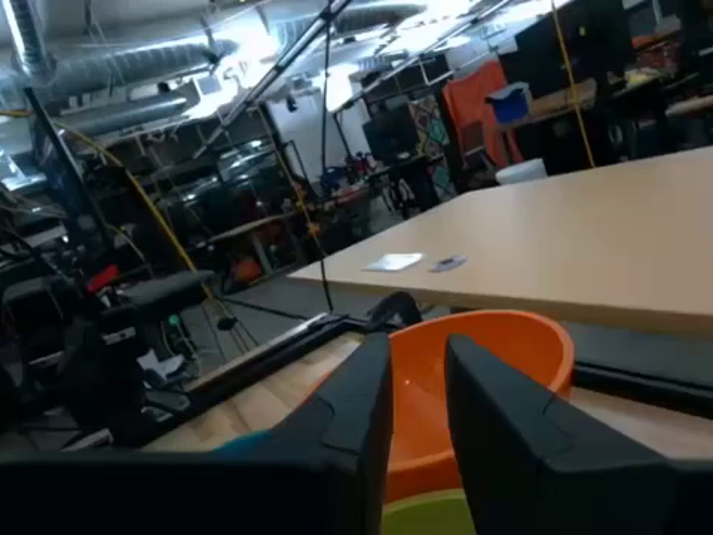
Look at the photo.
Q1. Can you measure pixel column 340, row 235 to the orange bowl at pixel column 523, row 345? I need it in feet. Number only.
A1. 12.5

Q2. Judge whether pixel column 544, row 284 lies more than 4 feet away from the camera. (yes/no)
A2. no

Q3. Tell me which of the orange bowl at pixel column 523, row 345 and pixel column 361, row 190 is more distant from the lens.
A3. pixel column 361, row 190

